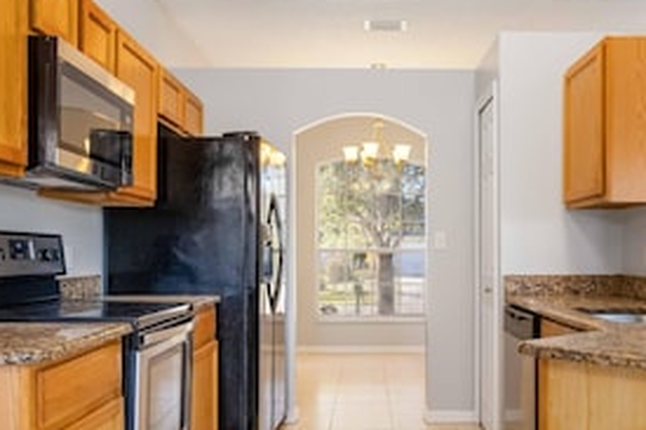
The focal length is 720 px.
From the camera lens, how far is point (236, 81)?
5.07 metres

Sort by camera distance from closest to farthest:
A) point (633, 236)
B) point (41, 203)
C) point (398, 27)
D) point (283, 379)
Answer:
point (41, 203) < point (633, 236) < point (283, 379) < point (398, 27)

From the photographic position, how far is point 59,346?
1.75 metres

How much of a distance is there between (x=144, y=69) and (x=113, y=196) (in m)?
0.65

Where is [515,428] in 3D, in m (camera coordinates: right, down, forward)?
(0.96, 1.07, 3.45)

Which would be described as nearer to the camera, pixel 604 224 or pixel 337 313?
pixel 604 224

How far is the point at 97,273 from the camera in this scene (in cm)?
375

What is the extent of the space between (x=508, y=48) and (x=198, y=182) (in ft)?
6.02

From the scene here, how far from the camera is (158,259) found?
12.5 feet

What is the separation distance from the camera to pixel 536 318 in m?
3.20

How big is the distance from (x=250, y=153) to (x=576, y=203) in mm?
1739

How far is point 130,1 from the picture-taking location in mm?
4324

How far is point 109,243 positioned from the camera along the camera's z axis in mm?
3853

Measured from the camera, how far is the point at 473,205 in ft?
15.8

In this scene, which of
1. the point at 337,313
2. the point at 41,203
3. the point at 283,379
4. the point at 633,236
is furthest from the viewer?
the point at 337,313

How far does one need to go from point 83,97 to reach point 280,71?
269 cm

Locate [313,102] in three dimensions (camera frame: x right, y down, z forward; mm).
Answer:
(-56, -757, 5019)

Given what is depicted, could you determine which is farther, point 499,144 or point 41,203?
point 499,144

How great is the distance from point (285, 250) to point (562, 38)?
2005 mm

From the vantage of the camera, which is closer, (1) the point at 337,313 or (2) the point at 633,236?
(2) the point at 633,236

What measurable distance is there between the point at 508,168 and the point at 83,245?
2264mm

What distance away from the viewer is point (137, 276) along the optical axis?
150 inches

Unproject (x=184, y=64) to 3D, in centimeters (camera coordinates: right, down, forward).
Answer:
(-113, -122, 615)
